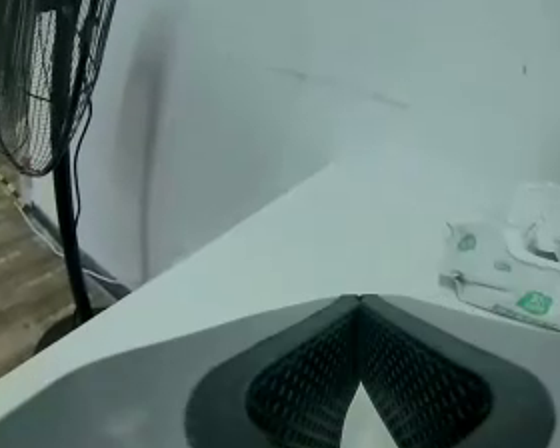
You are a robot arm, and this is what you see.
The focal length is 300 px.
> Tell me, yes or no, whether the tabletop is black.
No, the tabletop is white.
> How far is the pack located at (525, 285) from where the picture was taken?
About 22 cm
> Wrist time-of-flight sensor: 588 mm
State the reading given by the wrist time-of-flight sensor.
588 mm
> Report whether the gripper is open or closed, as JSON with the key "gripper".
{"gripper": "closed"}
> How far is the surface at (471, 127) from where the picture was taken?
About 39 cm
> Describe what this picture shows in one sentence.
A gripper with dark textured finger pads is over a white table against a pale wall, with a white and green plastic pack on the right and a black fan standing on the left.
